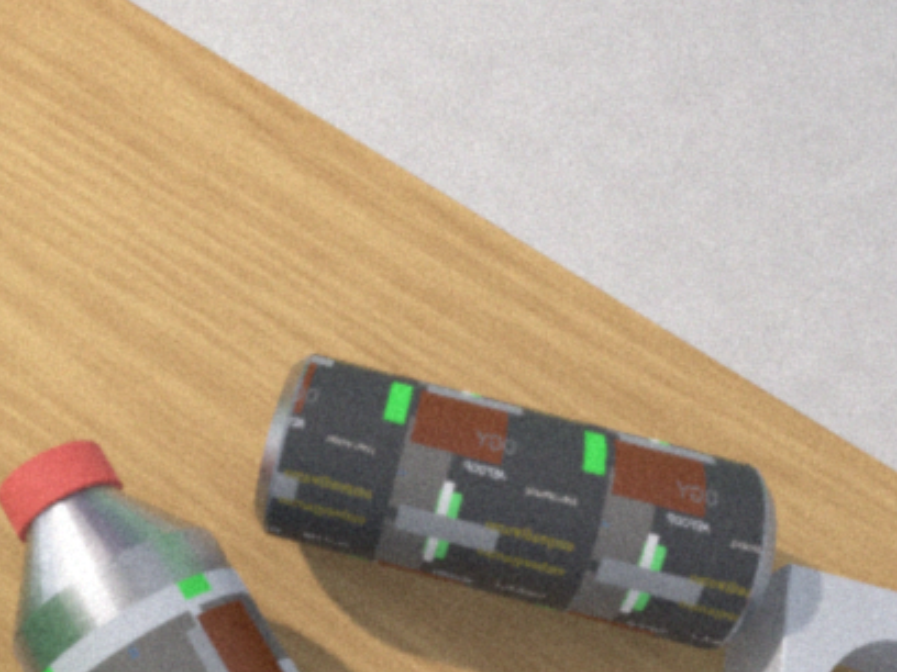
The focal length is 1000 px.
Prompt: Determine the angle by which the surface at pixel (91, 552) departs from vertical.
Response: approx. 58 deg

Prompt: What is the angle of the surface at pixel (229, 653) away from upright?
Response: approx. 57 deg

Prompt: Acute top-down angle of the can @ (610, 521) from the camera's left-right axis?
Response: approx. 12 deg

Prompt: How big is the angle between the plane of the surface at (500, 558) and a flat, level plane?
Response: approx. 57 deg

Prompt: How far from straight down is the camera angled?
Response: approx. 29 deg

